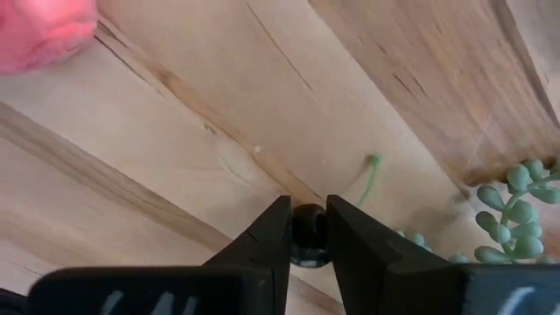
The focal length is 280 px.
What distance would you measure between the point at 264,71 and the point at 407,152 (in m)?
0.07

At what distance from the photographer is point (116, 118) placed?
0.10 meters

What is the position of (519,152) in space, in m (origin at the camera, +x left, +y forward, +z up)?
(-0.103, 0.124, 0.003)

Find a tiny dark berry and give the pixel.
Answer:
(306, 236)

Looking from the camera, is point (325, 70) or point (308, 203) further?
point (308, 203)

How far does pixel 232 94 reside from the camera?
97 mm

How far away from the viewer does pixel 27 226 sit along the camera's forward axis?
0.11 metres

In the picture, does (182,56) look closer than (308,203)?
Yes

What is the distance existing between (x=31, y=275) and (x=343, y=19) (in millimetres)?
170

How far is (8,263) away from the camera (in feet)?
0.41

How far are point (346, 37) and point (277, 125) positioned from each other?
0.04m

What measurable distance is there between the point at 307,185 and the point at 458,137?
65mm

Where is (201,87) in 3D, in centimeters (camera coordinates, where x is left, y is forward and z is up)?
(2.8, 9.5, 2.4)

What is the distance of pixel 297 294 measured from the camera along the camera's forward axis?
0.16m

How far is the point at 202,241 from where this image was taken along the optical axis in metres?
0.13

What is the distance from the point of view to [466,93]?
0.11 meters

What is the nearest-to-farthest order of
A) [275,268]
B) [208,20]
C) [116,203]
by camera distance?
[275,268], [208,20], [116,203]

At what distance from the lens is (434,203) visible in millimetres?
135
